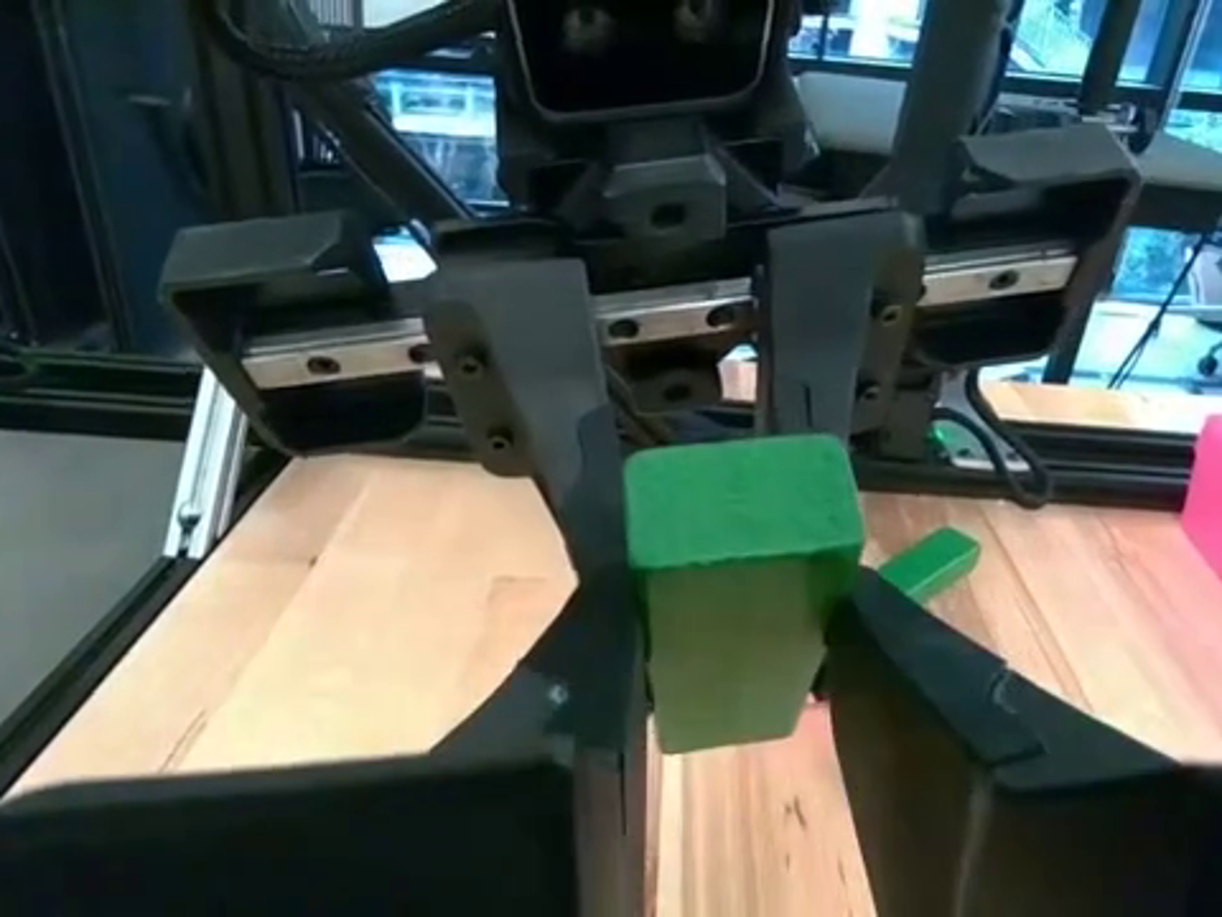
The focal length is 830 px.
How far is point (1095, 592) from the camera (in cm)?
43.4
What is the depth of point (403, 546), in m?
0.42
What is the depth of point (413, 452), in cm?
49.5
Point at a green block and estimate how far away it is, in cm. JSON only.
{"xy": [739, 508], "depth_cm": 9.0}
